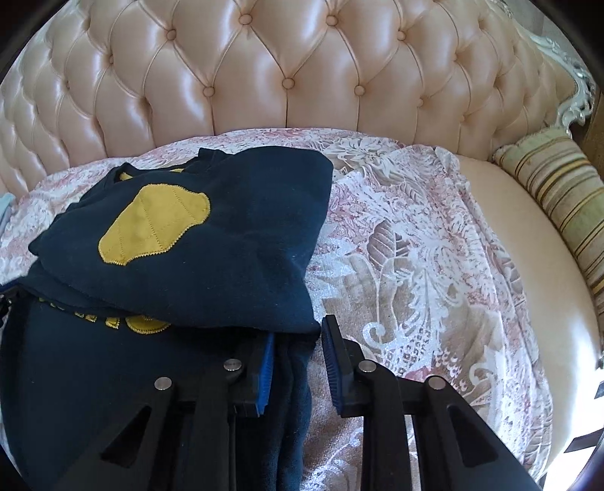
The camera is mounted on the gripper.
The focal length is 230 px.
Report the depth value at pixel 177,229.
Answer: About 11.9 centimeters
Determine whether pixel 267,155 is positioned at a distance of less than 30 centimeters from the camera. (Y/N)
Answer: Y
Let me know whether pixel 445,278 is farther from the camera than 36 centimeters. (Y/N)
Answer: N
How far are pixel 498,284 and pixel 445,278 from each other?
Answer: About 7.7 centimeters
From the camera, how far is pixel 498,284?
Answer: About 16.2 centimeters
Say which is nearer to the lens: pixel 109,192 or pixel 436,206.
Answer: Pixel 109,192
What is the distance between pixel 430,369 and pixel 109,192, measured point to point?
Answer: About 30.1 centimeters
